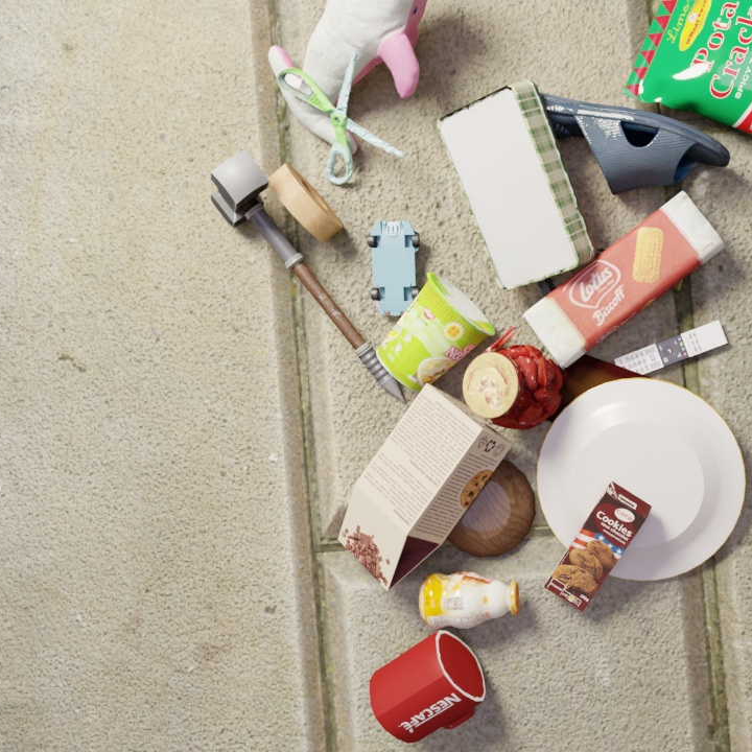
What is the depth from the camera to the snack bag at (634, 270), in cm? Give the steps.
Edges: (541, 343), (705, 217)
Actual size across the view ≈ 22.5 cm
Size in pixels = √((705 - 541)² + (343 - 217)²) = 207 px
Focal length ≈ 960 px
Depth = focal length × actual size / size in pixels = 960 × 22.5 / 207 = 104.3 cm
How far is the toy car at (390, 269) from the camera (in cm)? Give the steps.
Edges: (393, 221), (393, 317)
Actual size across the view ≈ 11.1 cm
Size in pixels = 317 - 221 = 96 px
Depth = focal length × actual size / size in pixels = 960 × 11.1 / 96 = 111.0 cm
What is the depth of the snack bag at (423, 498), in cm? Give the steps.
Edges: (471, 412), (360, 564)
Actual size across the view ≈ 20.7 cm
Size in pixels = √((471 - 360)² + (564 - 412)²) = 188 px
Depth = focal length × actual size / size in pixels = 960 × 20.7 / 188 = 105.7 cm
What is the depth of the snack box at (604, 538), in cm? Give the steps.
Edges: (633, 494), (565, 600)
Actual size across the view ≈ 13.7 cm
Size in pixels = √((633 - 565)² + (600 - 494)²) = 126 px
Depth = focal length × actual size / size in pixels = 960 × 13.7 / 126 = 104.4 cm
